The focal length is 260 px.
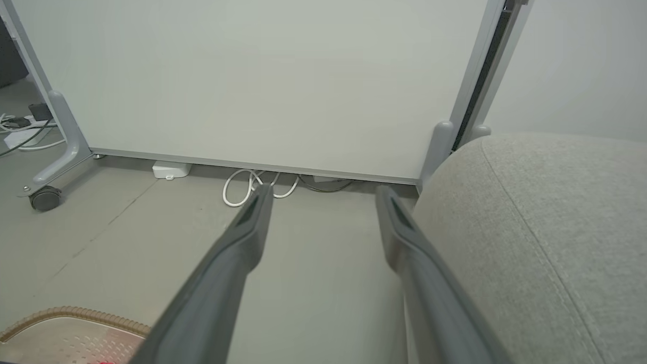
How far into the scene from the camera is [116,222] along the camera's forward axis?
61.1 centimetres

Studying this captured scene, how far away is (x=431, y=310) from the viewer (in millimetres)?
60

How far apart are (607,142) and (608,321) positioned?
24.9 cm

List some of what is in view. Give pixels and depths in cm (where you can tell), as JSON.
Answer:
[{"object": "white cable", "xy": [224, 193]}, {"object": "seat", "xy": [546, 229], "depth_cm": 17.8}, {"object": "small white box", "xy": [171, 169], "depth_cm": 74.3}]

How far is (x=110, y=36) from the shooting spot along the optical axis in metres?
0.53

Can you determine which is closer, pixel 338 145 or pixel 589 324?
pixel 589 324

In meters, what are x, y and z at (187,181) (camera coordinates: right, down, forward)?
(-0.389, -0.001, 0.744)

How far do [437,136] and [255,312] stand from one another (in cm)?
51.8

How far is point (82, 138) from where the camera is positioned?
70.5 centimetres

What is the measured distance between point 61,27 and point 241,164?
18.93 inches

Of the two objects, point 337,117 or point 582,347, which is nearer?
point 582,347

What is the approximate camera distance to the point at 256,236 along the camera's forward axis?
8.3 centimetres

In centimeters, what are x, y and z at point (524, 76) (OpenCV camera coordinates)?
(39.1, -20.5, 48.6)

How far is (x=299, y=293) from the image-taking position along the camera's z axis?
0.49 metres

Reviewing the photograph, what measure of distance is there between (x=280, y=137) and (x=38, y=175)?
612 mm

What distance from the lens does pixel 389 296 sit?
0.49m

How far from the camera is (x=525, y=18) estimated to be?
42.9cm

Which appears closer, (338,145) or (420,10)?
(420,10)
